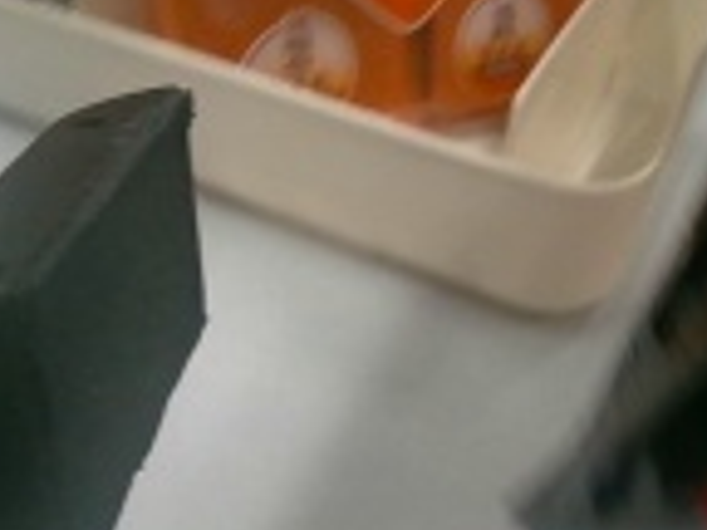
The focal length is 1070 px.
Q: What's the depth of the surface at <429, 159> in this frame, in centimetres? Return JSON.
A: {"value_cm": 25.3}
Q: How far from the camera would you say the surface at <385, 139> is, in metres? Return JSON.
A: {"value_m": 0.256}
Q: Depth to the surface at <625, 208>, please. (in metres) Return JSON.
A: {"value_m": 0.249}
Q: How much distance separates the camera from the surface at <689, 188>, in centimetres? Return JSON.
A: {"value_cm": 33.3}
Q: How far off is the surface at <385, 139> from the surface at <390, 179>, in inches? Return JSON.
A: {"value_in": 0.5}
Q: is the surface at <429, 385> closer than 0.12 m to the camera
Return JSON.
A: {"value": false}
